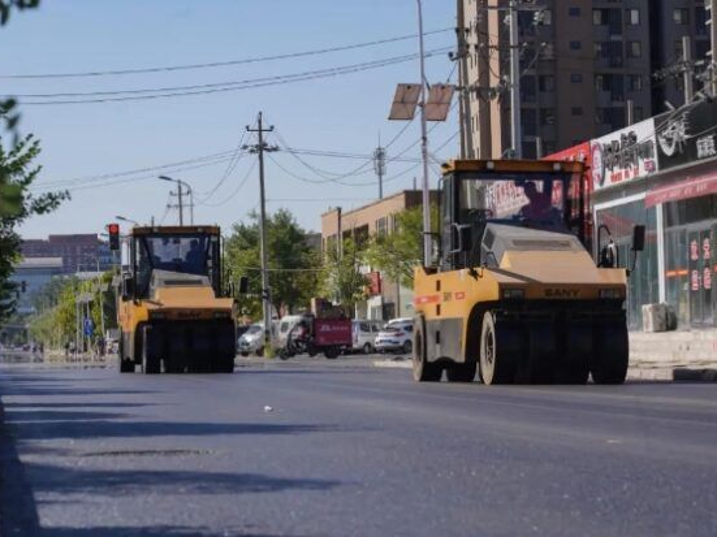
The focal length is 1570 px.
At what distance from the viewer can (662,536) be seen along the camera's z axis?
680 cm

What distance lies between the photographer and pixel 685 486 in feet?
28.4

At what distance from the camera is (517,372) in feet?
80.7

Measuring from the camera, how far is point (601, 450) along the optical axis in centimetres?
1114

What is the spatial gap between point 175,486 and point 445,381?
1853 cm

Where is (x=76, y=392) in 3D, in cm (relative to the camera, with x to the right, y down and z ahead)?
(-478, 209, 2654)

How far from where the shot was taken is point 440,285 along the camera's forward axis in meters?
26.3

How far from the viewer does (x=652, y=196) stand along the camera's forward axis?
4532 centimetres

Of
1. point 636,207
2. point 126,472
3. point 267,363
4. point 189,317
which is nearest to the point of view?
point 126,472

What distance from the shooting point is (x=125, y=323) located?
41529mm

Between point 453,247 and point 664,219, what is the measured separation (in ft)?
69.0

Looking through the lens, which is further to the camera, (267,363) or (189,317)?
(267,363)

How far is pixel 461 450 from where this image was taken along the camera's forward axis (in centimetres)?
1130

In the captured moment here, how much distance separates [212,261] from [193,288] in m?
1.78

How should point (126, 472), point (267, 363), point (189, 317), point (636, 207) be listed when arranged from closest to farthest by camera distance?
point (126, 472) < point (189, 317) < point (636, 207) < point (267, 363)

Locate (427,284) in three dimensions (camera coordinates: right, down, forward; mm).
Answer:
(1201, 272, 27313)

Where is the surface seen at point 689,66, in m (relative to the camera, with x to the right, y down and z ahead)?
(14.38, -8.78, 68.26)

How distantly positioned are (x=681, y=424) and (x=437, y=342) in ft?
42.1

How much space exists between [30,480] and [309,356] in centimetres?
6096

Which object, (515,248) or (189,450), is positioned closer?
(189,450)

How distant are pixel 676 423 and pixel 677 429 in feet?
2.92

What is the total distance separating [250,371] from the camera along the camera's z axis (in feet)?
134

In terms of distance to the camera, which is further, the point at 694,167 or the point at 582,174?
the point at 694,167
